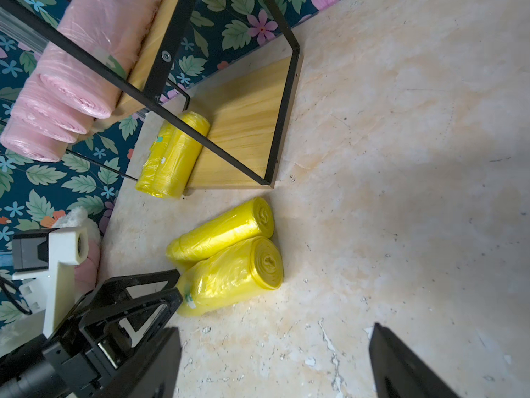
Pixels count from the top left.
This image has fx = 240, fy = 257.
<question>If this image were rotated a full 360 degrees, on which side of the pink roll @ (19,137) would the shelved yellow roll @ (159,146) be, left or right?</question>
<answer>right</answer>
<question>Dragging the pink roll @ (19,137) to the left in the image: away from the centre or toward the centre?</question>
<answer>away from the centre</answer>
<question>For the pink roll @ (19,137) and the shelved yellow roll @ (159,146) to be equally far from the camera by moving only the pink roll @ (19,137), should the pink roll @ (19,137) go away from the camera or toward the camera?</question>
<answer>away from the camera</answer>
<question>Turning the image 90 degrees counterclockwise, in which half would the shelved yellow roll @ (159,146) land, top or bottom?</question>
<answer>bottom</answer>
